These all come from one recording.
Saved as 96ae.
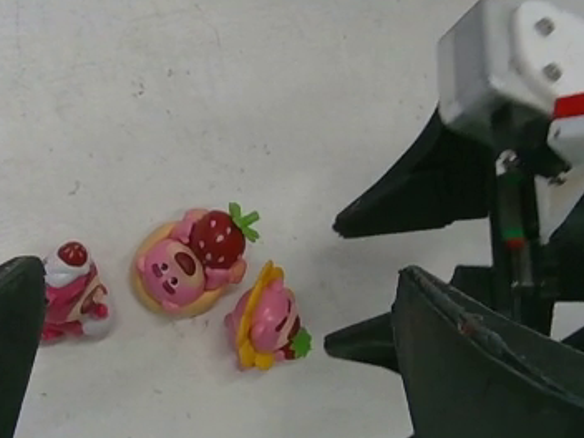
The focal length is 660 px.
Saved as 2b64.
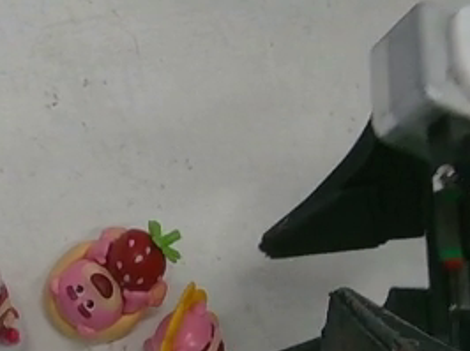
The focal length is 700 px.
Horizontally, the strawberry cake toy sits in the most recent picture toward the left.
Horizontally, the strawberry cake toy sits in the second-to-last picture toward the left.
